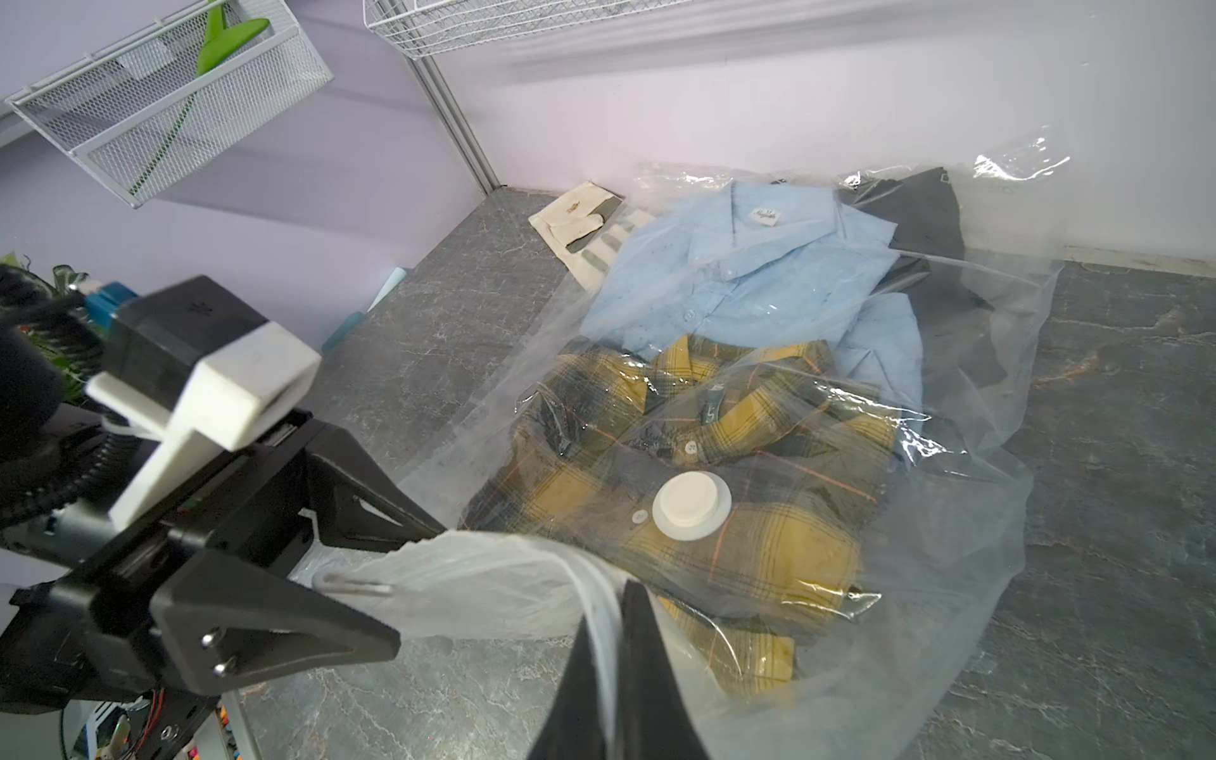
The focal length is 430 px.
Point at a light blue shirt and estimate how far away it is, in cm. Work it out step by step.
Pixel: (762, 265)
Endpoints: (619, 252), (910, 305)
Size in the image = √((910 − 619)² + (305 − 252)²) = 296 px
Real size ≈ 31.1 cm
Distance from the camera = focal length × real size / size in the image = 430 × 31.1 / 296 = 45.2 cm
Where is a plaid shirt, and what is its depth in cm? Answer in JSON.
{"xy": [749, 415], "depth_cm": 33.8}
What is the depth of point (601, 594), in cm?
8.7
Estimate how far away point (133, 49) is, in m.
0.491
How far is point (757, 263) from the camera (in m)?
0.424
